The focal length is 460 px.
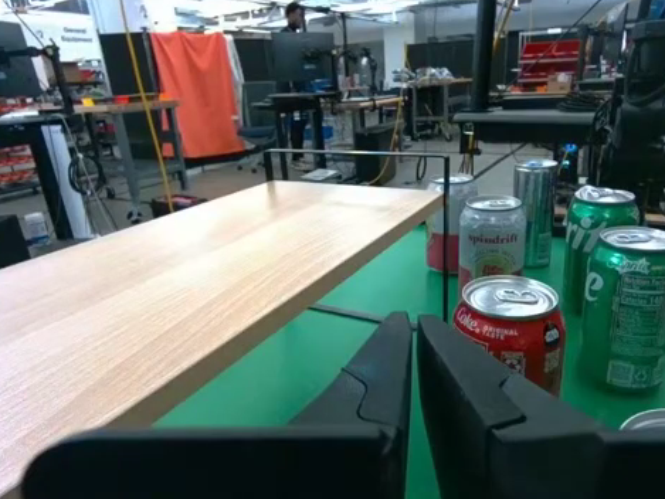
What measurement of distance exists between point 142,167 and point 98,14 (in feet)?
6.002

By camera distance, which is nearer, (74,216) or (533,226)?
(533,226)

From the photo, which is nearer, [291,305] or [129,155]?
[291,305]

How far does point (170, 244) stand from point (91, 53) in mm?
5383

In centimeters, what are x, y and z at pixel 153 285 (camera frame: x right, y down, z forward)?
(-9.6, 2.0, 25.7)

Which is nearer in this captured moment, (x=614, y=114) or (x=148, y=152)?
(x=614, y=114)

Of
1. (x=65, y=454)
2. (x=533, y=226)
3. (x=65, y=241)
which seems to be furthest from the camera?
(x=65, y=241)

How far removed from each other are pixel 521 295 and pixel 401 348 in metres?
0.197

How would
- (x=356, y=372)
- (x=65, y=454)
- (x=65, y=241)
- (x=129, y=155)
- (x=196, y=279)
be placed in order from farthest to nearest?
1. (x=129, y=155)
2. (x=65, y=241)
3. (x=196, y=279)
4. (x=356, y=372)
5. (x=65, y=454)

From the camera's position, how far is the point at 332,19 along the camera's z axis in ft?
15.713

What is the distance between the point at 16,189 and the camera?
4.229 metres

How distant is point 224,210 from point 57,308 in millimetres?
179

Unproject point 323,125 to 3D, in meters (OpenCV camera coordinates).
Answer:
(-0.080, -1.319, 4.918)

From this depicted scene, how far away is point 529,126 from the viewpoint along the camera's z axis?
41.93 inches

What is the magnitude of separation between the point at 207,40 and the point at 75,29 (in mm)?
1238

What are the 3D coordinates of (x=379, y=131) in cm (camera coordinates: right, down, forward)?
(48.1, -119.6, 462.7)

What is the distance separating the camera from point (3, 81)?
2.718 meters

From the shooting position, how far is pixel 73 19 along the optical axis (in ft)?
15.371

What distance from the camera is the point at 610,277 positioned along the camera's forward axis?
12.61 inches

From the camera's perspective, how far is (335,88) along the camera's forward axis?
4.344 metres

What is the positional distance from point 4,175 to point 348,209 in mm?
4750

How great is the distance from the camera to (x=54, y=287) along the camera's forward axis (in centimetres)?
26.7

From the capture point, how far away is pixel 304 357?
43.6 cm
